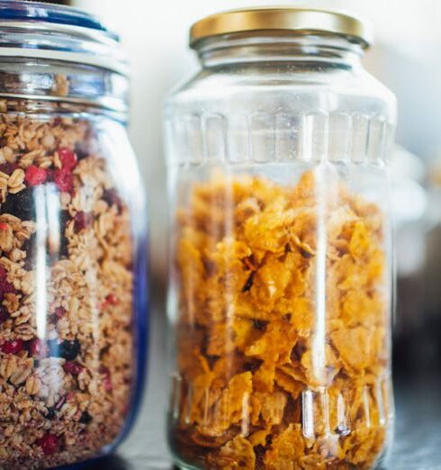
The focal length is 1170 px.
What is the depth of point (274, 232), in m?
0.516
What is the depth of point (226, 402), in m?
0.528
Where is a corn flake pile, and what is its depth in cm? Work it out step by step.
Position in the image: (279, 329)
Edges: (274, 183), (287, 469)
Apparent size = √((287 - 274)² + (469 - 183)²) = 286 px
Real size ≈ 12.9 cm
Depth = focal length × real size / apparent size = 1170 × 12.9 / 286 = 52.8 cm
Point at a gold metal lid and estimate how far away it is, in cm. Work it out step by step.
Position in the image: (282, 22)
Edges: (193, 24), (368, 28)
Apparent size = √((368 - 193)² + (28 - 24)²) = 175 px
Real size ≈ 7.8 cm
Depth = focal length × real size / apparent size = 1170 × 7.8 / 175 = 52.1 cm
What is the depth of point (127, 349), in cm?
56.0
